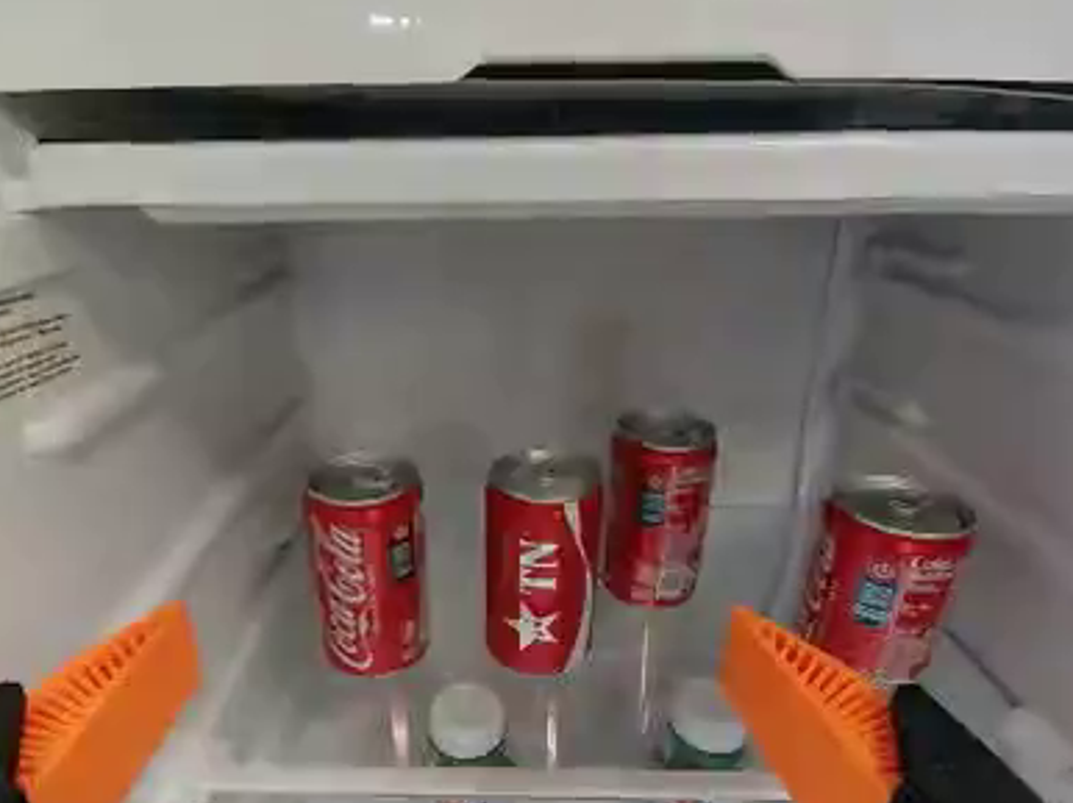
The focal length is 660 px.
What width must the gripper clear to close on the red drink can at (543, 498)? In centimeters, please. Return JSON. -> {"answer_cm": 5.3}
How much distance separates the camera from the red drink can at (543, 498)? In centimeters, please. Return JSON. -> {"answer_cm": 29.9}
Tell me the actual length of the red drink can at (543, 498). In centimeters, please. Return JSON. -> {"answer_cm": 11.2}
